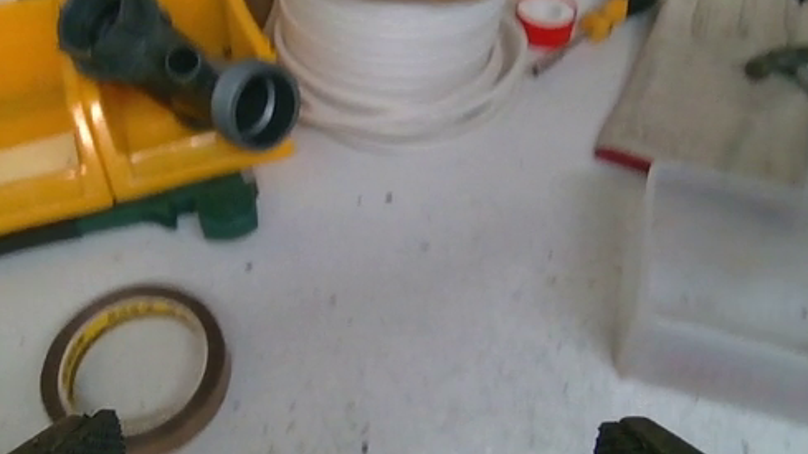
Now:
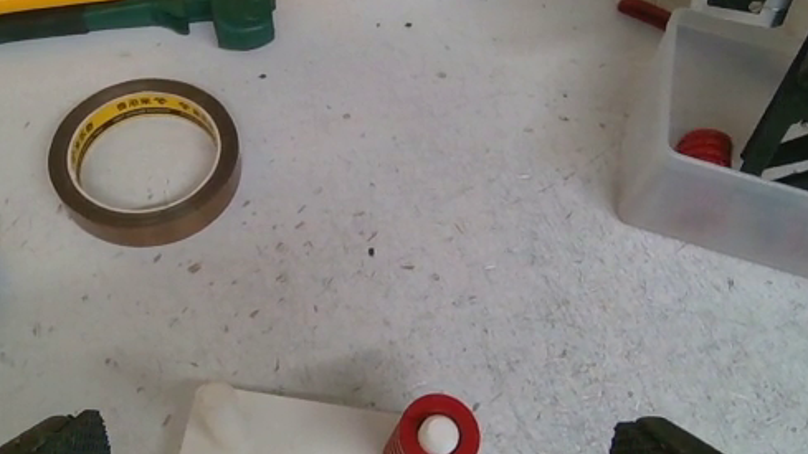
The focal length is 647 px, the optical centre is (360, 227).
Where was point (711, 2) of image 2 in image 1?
moved
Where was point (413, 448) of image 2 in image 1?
out of view
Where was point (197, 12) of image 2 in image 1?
[183, 208]
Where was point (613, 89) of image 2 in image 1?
[599, 243]
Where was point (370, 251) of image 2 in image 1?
[364, 448]
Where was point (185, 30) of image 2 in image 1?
[173, 225]
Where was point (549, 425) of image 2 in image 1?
out of view
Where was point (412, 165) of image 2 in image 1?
[401, 348]
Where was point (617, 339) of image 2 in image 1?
out of view
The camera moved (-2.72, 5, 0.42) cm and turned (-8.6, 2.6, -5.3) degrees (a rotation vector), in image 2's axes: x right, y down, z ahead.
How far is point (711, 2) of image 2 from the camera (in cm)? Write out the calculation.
In image 1: it moved, so can't triangulate
Depth by eye ≈ 30.0 cm
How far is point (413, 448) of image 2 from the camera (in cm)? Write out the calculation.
In image 1: out of view, so can't triangulate
Depth by eye ≈ 23.1 cm
